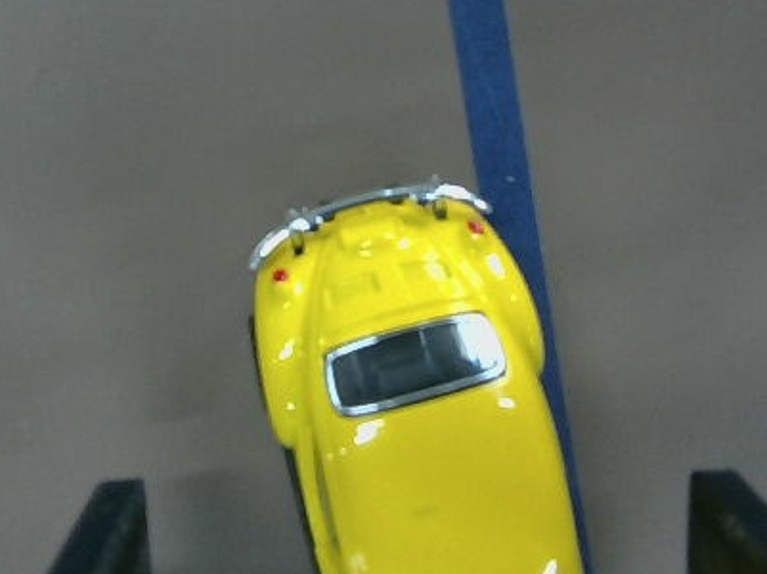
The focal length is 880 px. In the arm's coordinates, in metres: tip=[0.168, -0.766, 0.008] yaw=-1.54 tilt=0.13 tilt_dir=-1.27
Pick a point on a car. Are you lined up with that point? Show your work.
Car: pixel (400, 354)
Where the gripper would land: (413, 500)
Gap right in the picture ≈ -0.007 m
Gap up in the picture ≈ 0.034 m
Picture right, in the arm's axes = (cos(yaw), sin(yaw)) = (cos(-1.54), sin(-1.54)) = (0.031, -1.000)
Picture up, in the arm's axes = (-sin(yaw), cos(yaw)) = (1.000, 0.031)
Move = gap right × picture right + gap up × picture up = -0.007 × (0.031, -1.000) + 0.034 × (1.000, 0.031) = (0.034, 0.008) m
Goal = tip + move = (0.168, -0.766) + (0.034, 0.008) = (0.202, -0.758) m
Distance to move = √(0.034² + 0.008²) = 0.035 m
Lined up (within 0.02 m)? 0.035 ≥ 0.02, so no
